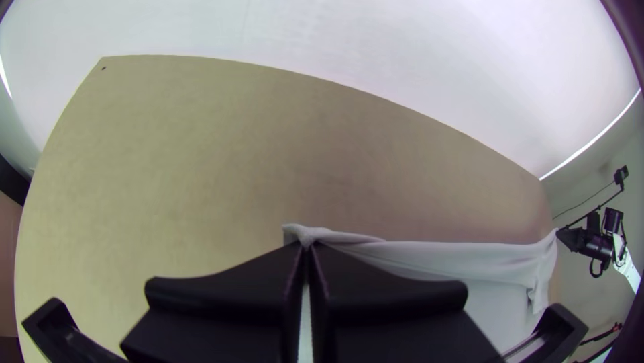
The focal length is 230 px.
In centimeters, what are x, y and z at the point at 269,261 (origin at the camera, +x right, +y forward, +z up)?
(-1.2, 7.2, -2.5)

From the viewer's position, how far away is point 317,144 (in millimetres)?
219

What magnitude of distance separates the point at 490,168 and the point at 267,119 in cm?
40.5

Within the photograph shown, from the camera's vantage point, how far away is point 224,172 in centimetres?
17.8

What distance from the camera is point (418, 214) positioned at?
0.224m

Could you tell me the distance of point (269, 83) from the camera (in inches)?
9.31

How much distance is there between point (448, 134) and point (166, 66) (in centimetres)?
41.2

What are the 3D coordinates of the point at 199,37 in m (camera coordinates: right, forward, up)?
(-0.128, 0.214, 0.174)

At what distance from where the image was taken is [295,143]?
0.693 ft

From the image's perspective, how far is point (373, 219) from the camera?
0.203m

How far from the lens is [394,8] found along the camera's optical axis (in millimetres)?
191

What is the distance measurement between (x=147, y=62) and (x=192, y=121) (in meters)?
0.124

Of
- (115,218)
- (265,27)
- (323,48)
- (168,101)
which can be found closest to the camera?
(115,218)

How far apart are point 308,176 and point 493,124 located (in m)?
0.419

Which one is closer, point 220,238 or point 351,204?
point 220,238

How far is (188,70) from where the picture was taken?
0.692 ft

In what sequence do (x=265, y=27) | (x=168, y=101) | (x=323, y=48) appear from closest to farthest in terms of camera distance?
(x=168, y=101), (x=265, y=27), (x=323, y=48)

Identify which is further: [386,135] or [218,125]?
[386,135]

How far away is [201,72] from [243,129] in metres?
0.094

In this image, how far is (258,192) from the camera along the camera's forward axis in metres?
0.180

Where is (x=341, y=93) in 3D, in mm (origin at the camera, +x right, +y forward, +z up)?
(42, 268, 112)

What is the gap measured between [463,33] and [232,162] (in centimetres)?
32.1

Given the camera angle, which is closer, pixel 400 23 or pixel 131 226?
pixel 131 226
